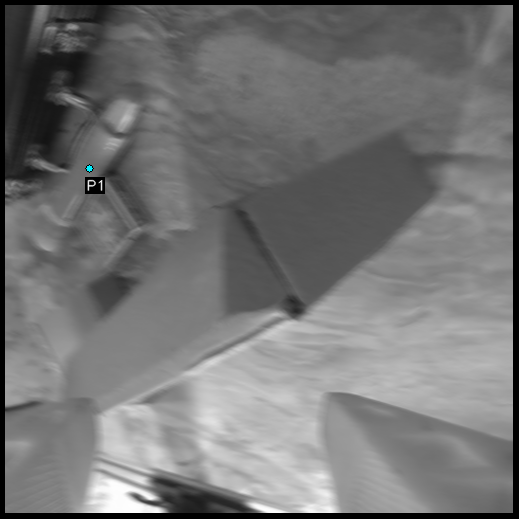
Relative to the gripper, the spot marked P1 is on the left.
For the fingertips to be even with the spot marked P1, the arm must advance 0.30 meters.
